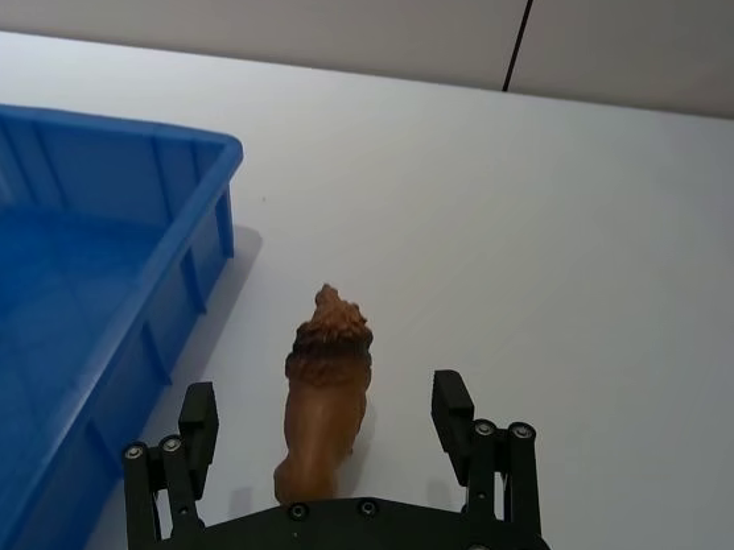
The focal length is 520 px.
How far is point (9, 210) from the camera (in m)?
0.338
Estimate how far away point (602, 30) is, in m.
0.434
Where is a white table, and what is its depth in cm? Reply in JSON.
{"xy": [549, 206], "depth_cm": 36.7}
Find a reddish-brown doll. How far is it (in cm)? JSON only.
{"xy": [325, 397], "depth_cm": 18.9}
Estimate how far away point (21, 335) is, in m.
0.271
